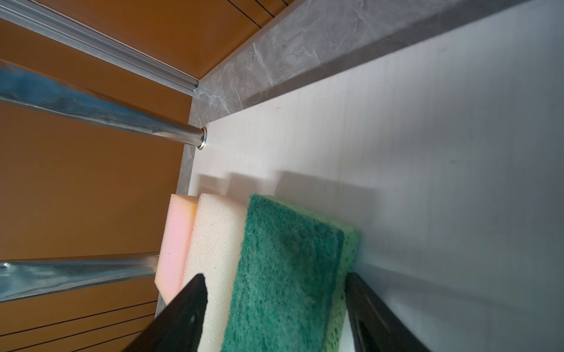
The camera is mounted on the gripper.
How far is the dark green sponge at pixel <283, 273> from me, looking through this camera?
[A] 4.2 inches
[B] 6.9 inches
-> A
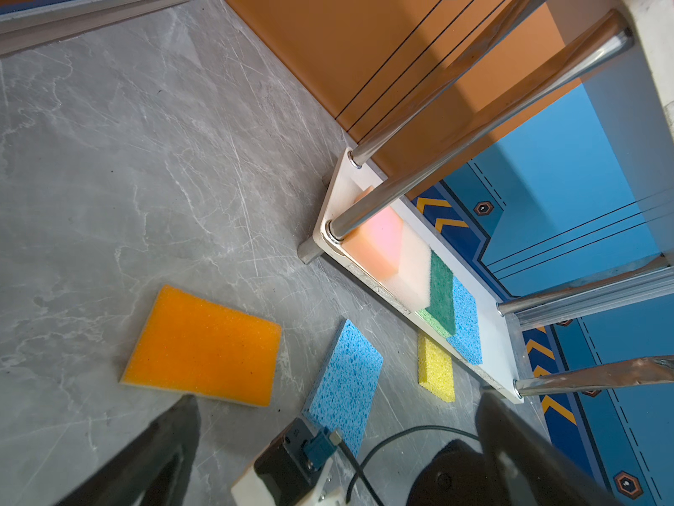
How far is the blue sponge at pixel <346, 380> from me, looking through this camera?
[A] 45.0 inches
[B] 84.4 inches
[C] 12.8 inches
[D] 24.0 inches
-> C
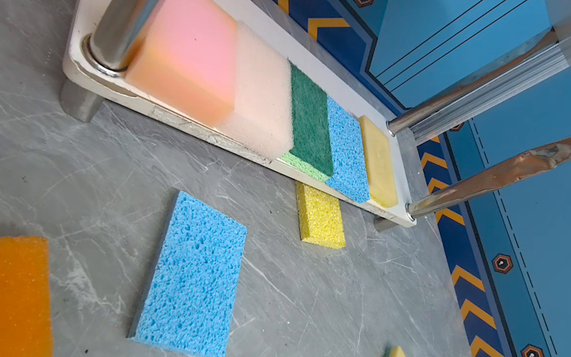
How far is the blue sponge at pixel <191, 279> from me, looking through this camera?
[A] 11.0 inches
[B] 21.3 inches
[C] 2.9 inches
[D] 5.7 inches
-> A
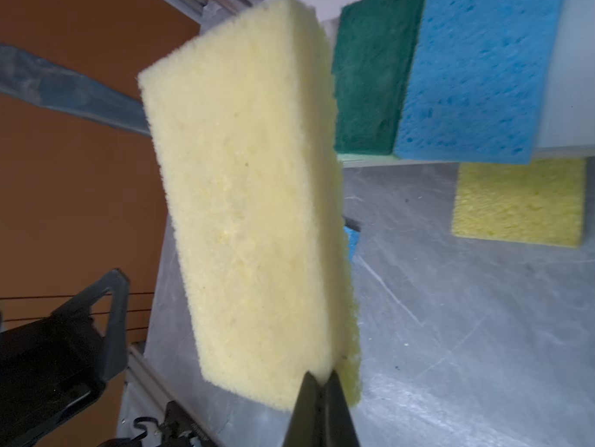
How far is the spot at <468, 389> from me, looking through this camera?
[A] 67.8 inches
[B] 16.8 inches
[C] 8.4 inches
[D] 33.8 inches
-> C
